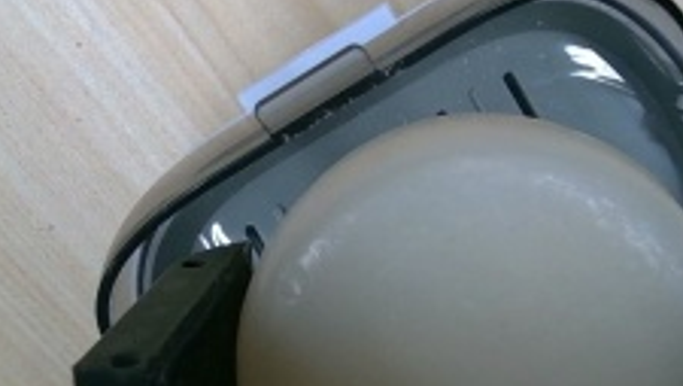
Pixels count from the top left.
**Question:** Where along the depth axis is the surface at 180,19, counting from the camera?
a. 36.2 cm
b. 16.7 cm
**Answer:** b. 16.7 cm

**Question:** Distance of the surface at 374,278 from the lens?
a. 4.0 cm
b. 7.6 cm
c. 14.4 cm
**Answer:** b. 7.6 cm

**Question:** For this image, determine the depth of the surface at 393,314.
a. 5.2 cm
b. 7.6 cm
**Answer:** b. 7.6 cm

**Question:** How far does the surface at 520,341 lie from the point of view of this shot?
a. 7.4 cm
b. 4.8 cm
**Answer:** a. 7.4 cm

